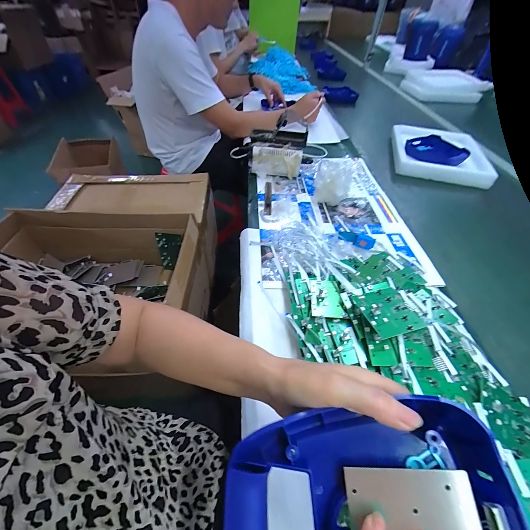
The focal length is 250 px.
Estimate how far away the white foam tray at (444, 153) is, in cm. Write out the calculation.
Opposite edges: (392, 151), (494, 169)
Real span ≈ 36.9 cm
Span in pixels = √((494 - 392)² + (169 - 151)²) = 104 px
Depth = focal length × real span / span in pixels = 250 × 36.9 / 104 = 88.7 cm
